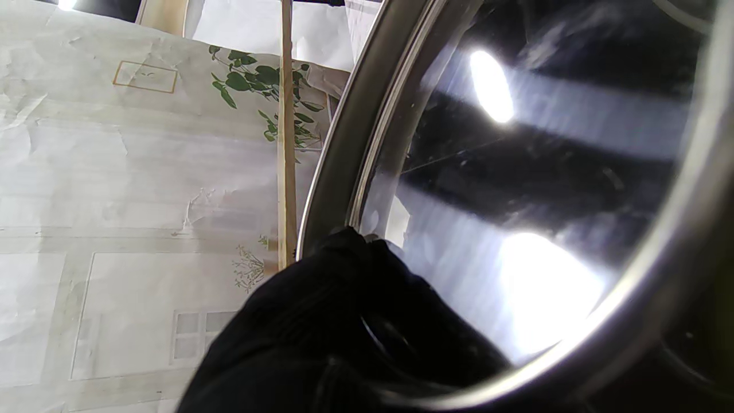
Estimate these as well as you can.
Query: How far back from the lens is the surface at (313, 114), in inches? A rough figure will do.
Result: 36 inches.
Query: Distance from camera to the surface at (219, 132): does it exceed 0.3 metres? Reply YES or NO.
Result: YES.
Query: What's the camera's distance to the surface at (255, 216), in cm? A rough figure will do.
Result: 73 centimetres.
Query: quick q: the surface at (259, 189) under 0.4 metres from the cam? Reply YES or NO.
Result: NO.
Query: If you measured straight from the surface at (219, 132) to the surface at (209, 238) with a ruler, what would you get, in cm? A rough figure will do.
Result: 28 centimetres.
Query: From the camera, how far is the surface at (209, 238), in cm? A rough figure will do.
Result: 67 centimetres.
